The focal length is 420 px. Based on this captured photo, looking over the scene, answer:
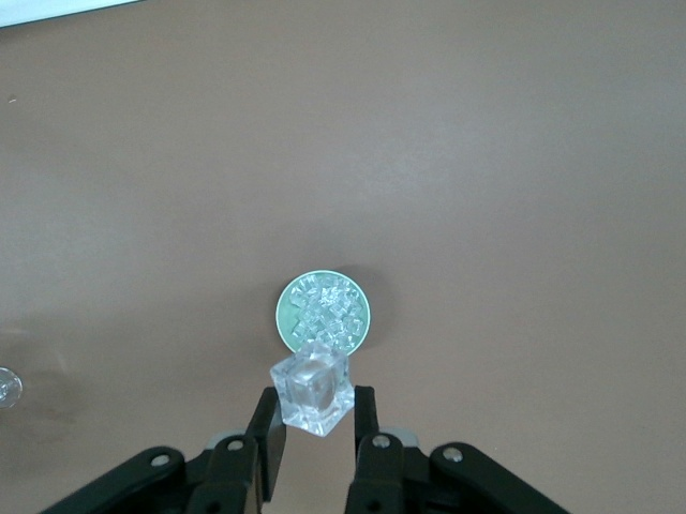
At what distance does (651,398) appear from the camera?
651 millimetres

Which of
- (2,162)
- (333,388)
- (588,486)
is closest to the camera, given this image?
(333,388)

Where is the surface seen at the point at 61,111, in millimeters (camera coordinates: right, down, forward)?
(-423, -219, 612)

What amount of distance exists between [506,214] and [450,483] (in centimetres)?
57.7

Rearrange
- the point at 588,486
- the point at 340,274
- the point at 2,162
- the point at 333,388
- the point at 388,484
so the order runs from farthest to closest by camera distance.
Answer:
the point at 588,486, the point at 2,162, the point at 340,274, the point at 333,388, the point at 388,484

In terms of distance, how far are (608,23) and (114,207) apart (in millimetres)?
776

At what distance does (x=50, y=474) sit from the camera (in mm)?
675

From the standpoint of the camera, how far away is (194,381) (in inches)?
25.80

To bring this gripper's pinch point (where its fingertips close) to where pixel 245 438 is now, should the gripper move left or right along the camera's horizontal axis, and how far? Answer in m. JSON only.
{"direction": "left", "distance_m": 0.018}

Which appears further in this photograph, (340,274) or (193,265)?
(193,265)

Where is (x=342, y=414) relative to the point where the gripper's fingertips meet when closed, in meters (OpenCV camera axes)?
(0.010, 0.002, -0.001)

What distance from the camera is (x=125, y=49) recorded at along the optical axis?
0.602 meters

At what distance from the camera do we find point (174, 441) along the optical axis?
66.7 cm

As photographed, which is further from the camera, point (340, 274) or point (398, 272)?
point (398, 272)

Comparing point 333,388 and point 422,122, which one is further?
point 422,122

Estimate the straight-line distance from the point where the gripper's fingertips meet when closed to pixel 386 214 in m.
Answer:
0.483

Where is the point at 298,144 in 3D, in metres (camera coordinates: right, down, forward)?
(-0.070, -0.170, 0.614)

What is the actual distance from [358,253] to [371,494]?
1.787 ft

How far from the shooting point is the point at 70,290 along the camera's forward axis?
64.1cm

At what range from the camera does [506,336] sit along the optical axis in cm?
64.3

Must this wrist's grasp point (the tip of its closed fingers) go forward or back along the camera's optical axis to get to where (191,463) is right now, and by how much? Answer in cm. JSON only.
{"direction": "back", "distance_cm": 4.9}

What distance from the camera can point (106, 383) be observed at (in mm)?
657

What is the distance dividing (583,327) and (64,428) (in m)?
0.843

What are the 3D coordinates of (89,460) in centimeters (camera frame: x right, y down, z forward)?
(-41.9, 33.1, 67.2)

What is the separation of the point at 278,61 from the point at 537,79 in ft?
1.245

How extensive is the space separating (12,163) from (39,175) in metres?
0.043

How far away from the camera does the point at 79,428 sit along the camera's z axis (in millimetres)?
666
